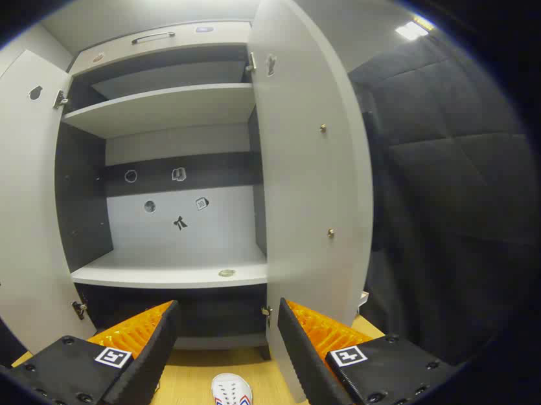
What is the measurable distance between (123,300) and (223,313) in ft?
1.053

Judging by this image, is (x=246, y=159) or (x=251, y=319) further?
(x=246, y=159)

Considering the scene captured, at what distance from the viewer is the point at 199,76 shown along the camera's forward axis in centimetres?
48.9

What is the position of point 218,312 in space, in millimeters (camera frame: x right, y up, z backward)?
(-127, -340, -468)

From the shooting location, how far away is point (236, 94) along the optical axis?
0.409 metres

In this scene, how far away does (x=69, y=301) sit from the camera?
0.217m

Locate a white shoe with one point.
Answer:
(232,402)

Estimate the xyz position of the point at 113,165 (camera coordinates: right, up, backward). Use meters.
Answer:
(-0.507, 0.152, -0.524)

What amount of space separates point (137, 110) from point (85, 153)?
0.222 m

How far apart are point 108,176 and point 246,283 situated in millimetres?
587

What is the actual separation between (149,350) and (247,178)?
0.611 metres

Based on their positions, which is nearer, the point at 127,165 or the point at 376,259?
the point at 127,165

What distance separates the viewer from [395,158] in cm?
74.3

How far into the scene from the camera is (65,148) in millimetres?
298

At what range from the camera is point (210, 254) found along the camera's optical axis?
1.679 ft

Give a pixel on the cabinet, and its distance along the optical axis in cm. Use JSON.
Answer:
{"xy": [166, 111], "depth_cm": 43.9}

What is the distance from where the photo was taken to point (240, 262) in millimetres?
441

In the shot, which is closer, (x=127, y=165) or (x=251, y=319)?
(x=251, y=319)

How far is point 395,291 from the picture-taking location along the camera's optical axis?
2.524ft
